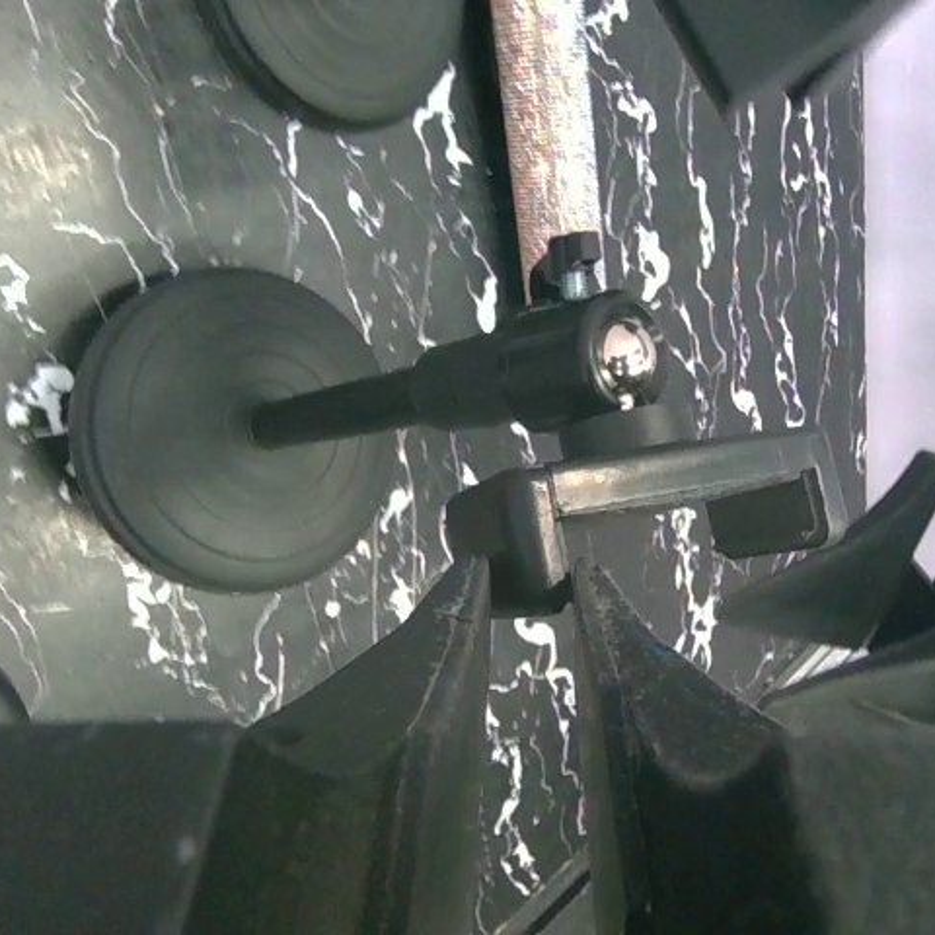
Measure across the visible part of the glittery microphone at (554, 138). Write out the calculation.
Physical span ≈ 3.8 cm
Edges: (510, 143), (595, 135)
Apparent span = √((595 - 510)² + (143 - 135)²) = 85 px
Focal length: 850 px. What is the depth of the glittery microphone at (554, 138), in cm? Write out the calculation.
Distance from the camera = focal length · physical span / apparent span = 850 · 3.8 / 85 = 38.0 cm
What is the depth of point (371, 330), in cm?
35.9
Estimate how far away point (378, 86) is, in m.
0.322
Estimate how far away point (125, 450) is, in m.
0.279
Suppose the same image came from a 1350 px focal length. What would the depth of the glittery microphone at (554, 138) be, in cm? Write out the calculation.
Distance from the camera = focal length · physical span / apparent span = 1350 · 3.8 / 85 = 60.4 cm
